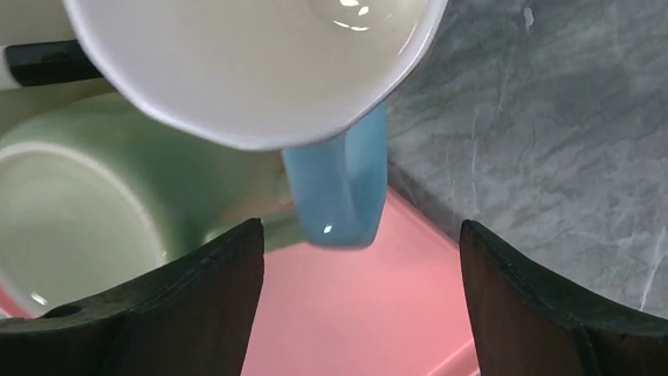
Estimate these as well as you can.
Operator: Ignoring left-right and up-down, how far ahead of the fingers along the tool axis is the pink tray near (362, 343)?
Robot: 0.006 m.
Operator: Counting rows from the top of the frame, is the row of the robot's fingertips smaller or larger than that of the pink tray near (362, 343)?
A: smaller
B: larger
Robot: A
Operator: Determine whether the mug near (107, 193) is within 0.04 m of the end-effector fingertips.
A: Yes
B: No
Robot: B
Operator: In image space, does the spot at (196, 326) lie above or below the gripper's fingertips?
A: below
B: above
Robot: A
